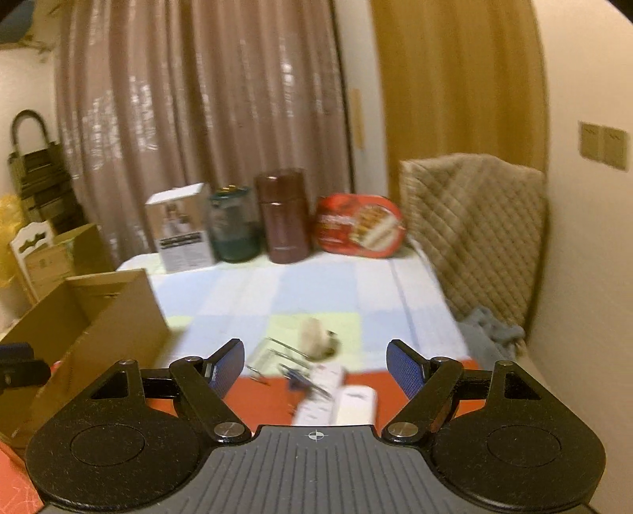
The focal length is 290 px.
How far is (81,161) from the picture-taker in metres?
1.413

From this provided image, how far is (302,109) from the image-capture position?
1.323 metres

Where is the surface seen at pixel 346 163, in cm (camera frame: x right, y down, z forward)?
(15.6, -56.2, 144.4)

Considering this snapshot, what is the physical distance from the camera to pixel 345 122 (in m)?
1.335

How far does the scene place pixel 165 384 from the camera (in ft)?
0.263

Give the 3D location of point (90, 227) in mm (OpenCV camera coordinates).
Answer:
(-1040, -213, 1063)

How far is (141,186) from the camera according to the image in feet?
4.981

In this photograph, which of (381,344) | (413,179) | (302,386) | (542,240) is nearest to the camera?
(302,386)

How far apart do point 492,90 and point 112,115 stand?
1875 mm

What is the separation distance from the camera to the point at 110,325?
1.017 feet

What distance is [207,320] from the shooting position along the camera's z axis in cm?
49.6

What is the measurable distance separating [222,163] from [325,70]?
725 mm

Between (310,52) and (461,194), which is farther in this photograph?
(310,52)

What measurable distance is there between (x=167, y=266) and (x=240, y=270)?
19.6 centimetres

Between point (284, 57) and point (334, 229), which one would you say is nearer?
point (334, 229)

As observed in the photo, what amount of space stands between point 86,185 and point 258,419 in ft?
6.729

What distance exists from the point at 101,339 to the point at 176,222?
390 millimetres

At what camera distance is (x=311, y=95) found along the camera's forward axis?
51.87 inches

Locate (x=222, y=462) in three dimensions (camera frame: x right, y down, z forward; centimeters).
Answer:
(-1.8, 3.6, 4.6)

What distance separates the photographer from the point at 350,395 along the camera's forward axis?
316mm

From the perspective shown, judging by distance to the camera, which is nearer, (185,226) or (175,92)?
(185,226)

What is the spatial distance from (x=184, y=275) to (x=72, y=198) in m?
1.709

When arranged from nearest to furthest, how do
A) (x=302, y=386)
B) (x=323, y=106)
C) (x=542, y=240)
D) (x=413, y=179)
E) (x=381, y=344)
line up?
(x=302, y=386), (x=381, y=344), (x=413, y=179), (x=542, y=240), (x=323, y=106)
